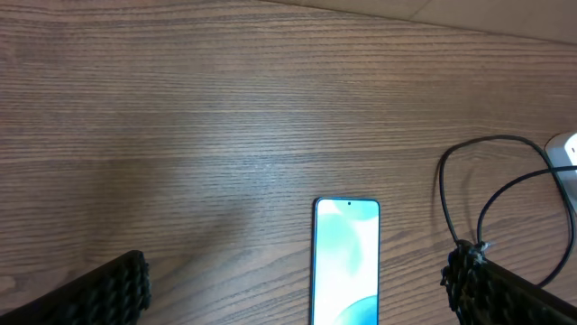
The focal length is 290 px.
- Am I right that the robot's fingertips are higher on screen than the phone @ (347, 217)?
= no
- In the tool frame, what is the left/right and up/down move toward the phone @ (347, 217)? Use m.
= 0.061 right / 0.114 down
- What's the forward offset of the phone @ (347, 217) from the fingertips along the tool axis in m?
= 0.181
